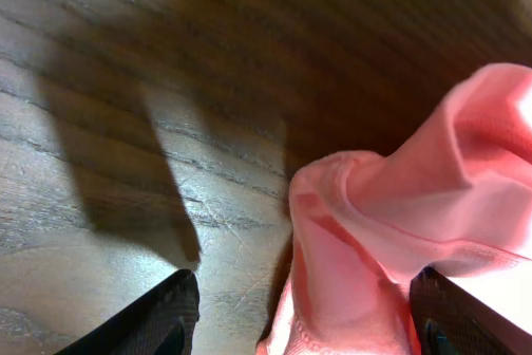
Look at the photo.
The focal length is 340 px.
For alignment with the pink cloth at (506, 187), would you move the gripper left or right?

right

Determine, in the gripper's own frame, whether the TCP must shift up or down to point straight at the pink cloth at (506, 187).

up

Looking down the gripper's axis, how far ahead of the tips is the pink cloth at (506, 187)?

0.015 metres

